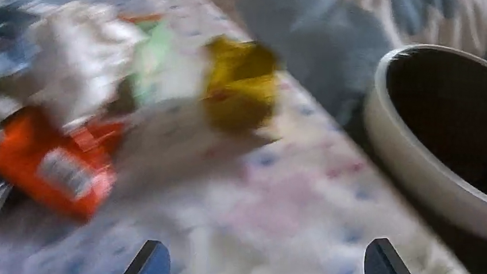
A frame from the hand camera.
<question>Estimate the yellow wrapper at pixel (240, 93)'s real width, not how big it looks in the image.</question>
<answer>Approx. 3.8 cm.</answer>
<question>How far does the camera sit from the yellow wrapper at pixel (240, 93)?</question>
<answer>Approx. 18.5 cm.</answer>
